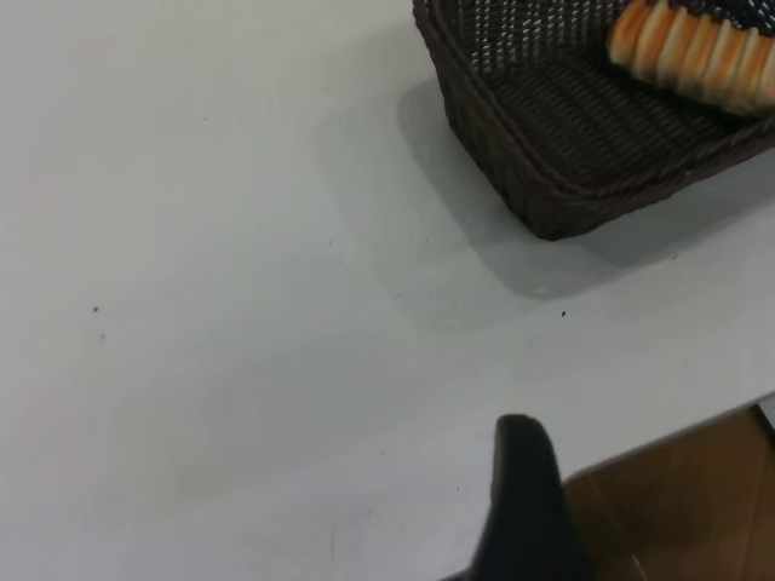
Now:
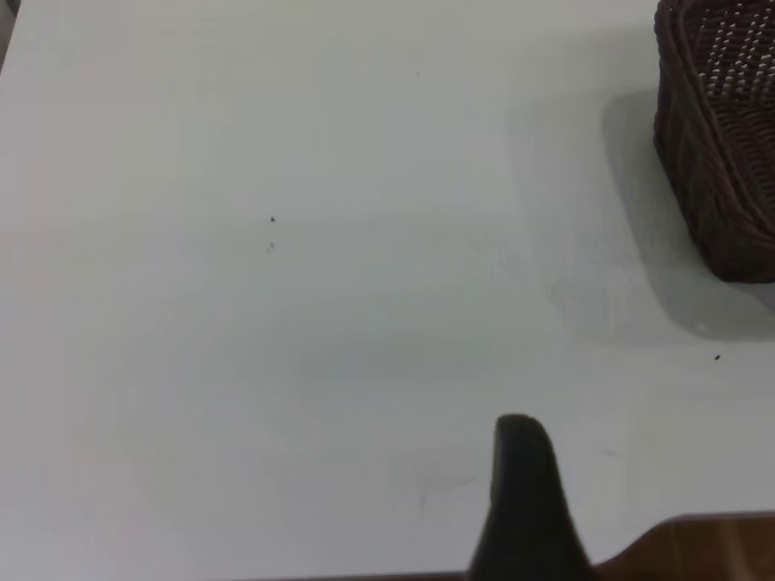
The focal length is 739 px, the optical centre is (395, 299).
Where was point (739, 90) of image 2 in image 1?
[512, 59]
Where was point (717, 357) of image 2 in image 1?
[563, 314]
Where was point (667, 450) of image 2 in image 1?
[543, 415]
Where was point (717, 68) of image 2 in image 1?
[486, 44]
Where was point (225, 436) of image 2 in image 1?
[106, 548]
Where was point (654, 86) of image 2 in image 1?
[434, 76]
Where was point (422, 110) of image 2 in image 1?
[220, 152]
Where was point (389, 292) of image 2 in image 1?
[238, 345]
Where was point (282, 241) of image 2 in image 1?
[111, 325]
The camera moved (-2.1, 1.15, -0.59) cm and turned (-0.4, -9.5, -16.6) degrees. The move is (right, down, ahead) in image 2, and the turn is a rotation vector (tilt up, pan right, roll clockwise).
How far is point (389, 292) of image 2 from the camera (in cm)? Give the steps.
Match in image 1: (238, 345)
Lens distortion: small
With the camera's turn undone = (238, 345) rotated by (0.4, 9.5, 16.6) degrees = (356, 311)
Parallax in x = 356 - 389 = -33 px
Pixels from centre = 356 - 395 = -39 px
Depth = (focal length × move right - pixels from centre × move ahead) / parallax = (739 × (-2.1) - (-39) × (-0.59)) / (-33) = (-1551.9 - 23.01) / (-33) = -1574.91 / (-33) = 47.7 cm
